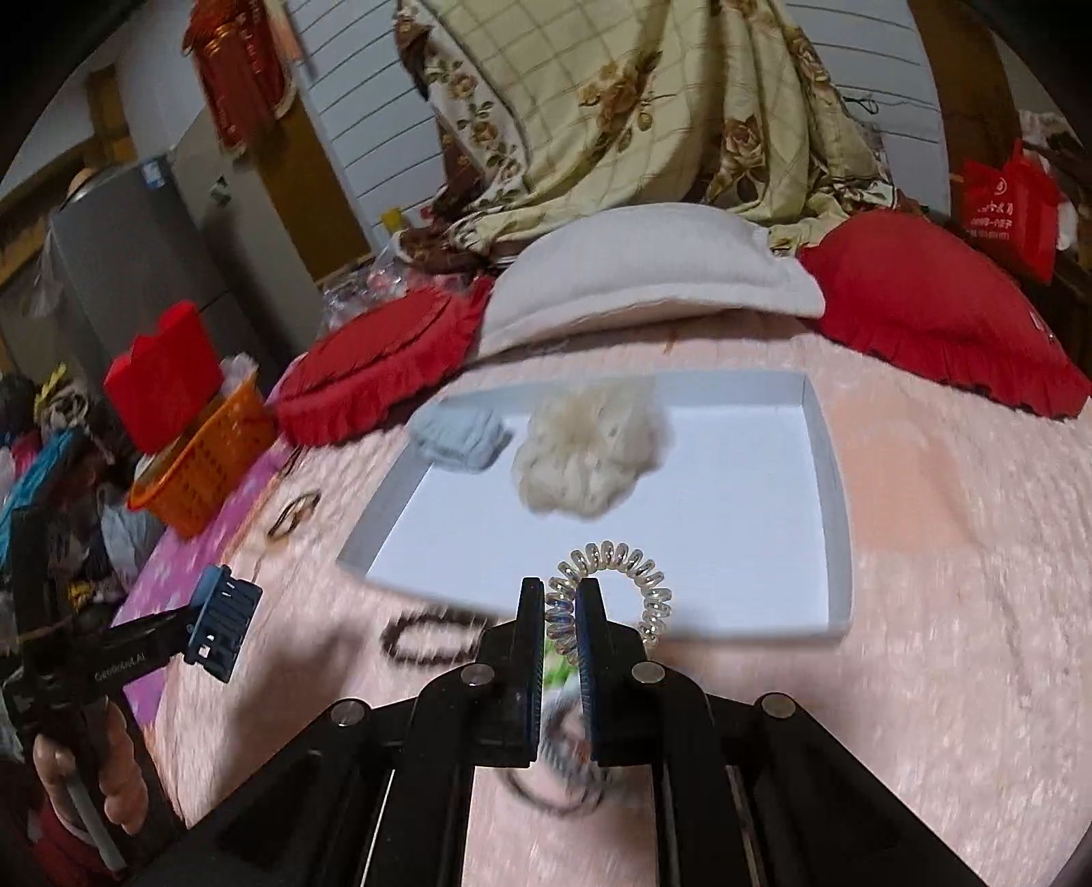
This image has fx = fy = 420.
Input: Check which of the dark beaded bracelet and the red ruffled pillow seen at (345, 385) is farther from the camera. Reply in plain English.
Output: The red ruffled pillow lies farther out.
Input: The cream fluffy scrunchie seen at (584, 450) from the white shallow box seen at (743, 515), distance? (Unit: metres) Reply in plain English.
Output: Around 0.113 metres, point to point.
